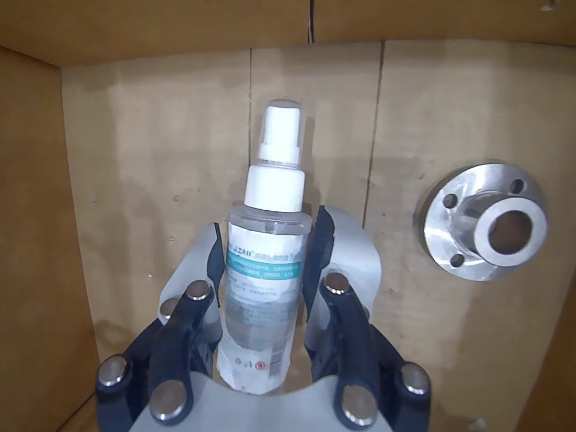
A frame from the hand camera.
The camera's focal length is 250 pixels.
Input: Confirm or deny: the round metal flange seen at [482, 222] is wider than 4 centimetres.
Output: Yes.
